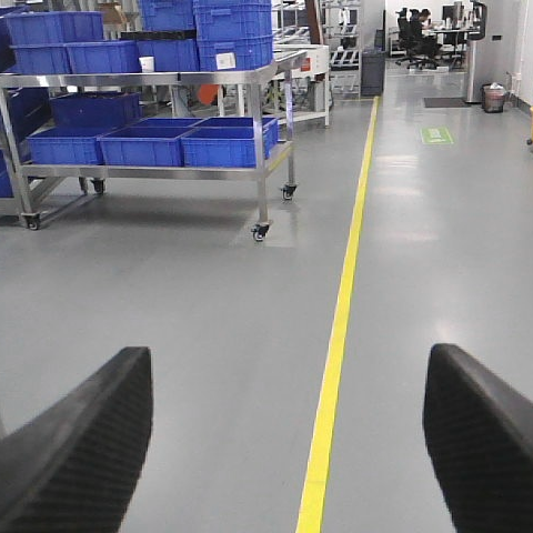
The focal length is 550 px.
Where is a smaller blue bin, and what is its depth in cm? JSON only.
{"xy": [108, 56], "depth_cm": 284.5}
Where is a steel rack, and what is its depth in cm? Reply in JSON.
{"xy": [51, 174], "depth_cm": 311.9}
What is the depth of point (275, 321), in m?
2.197
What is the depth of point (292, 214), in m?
3.343
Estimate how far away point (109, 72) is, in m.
2.888
